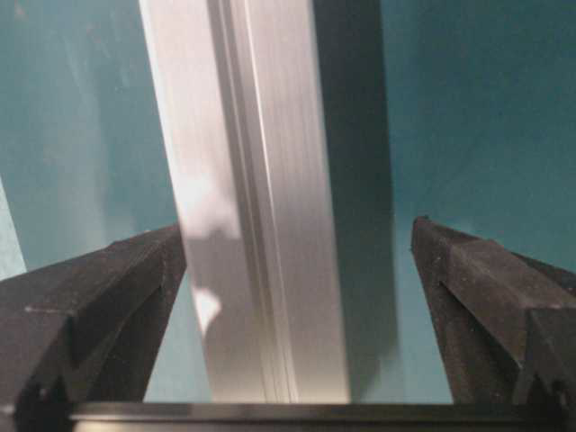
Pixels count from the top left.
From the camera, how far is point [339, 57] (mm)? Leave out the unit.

148

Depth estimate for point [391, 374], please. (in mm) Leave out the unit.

185

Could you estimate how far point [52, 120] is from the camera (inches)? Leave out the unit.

6.1

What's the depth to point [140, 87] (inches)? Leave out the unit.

6.0

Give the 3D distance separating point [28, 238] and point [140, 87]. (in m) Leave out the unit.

0.055

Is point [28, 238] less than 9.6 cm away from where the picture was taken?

No

